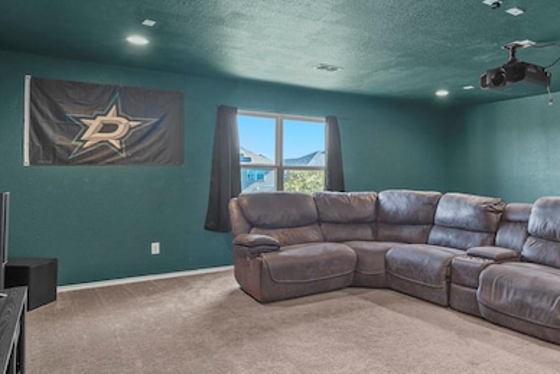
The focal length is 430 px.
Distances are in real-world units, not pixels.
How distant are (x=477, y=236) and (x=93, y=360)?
3.25 m

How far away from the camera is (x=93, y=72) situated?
16.0 feet

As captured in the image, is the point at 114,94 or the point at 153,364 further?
the point at 114,94

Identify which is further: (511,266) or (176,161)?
(176,161)

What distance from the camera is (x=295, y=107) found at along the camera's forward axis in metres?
6.00

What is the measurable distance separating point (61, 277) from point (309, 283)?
255 centimetres

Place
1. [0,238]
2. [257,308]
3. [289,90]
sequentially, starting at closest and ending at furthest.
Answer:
1. [0,238]
2. [257,308]
3. [289,90]

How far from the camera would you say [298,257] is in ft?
13.0

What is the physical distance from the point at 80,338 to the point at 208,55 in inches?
106

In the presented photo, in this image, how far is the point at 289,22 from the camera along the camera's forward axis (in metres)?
3.34

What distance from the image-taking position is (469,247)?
3879mm

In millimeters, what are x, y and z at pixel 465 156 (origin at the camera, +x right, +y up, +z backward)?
(3231, 524, -6980)

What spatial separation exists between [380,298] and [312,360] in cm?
143

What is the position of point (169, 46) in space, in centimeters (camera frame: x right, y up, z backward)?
(-99, 131, -415)

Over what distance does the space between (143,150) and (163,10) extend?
84.0 inches

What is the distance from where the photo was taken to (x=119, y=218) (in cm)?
500

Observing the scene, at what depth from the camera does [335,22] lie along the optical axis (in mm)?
3295

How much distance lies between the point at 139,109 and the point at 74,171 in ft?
3.01

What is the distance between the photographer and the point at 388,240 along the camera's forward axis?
475 cm

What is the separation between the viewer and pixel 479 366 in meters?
2.45

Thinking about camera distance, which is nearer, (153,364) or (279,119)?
(153,364)

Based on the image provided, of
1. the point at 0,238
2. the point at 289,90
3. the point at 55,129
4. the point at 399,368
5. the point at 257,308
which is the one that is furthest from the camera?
the point at 289,90

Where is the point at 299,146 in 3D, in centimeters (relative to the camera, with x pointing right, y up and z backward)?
(32, 59, -619)
